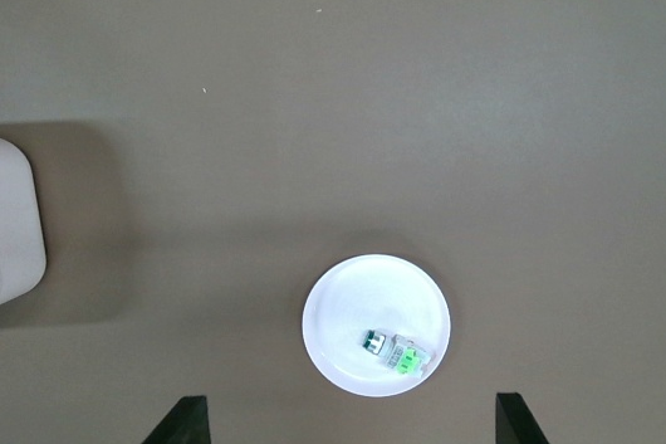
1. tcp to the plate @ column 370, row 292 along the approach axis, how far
435 millimeters.
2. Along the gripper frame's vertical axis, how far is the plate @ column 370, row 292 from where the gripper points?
73 millimeters down.
